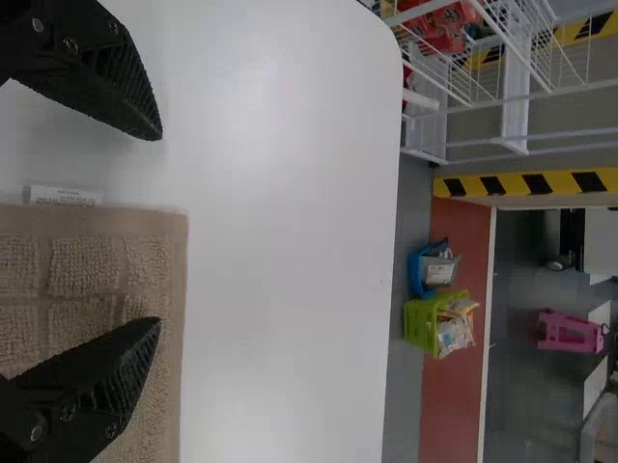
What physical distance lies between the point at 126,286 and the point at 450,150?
1.971m

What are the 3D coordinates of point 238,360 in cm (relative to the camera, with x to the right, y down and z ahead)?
(-4.2, 8.1, 23.1)

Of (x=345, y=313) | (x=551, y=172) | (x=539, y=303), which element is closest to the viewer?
(x=345, y=313)

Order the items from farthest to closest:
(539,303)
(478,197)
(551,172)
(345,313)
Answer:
(539,303) → (478,197) → (551,172) → (345,313)

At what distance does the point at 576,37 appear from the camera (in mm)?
1552

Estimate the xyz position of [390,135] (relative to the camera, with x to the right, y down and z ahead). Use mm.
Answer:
(71, -80, 329)

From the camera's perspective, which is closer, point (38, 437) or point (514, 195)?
point (38, 437)

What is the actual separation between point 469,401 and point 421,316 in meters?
1.142

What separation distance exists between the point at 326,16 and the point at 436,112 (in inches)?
56.00

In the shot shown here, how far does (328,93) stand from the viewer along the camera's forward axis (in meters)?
0.275

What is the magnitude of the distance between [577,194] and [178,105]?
185.6 cm

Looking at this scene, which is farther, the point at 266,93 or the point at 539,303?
the point at 539,303

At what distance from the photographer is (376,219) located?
0.319 m

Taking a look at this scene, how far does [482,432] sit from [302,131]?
3.071 m

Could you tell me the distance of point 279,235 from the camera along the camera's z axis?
249 millimetres

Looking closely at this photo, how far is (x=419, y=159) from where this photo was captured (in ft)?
6.261

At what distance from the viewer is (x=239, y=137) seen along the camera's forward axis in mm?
226

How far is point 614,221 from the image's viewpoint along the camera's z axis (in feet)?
10.182

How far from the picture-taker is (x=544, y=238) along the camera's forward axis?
3525 mm

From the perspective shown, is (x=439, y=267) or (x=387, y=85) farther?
(x=439, y=267)

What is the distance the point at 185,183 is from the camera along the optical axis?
0.204 meters

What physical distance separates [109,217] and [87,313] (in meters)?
0.045

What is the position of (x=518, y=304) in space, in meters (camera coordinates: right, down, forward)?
(1.716, 0.628, 3.082)
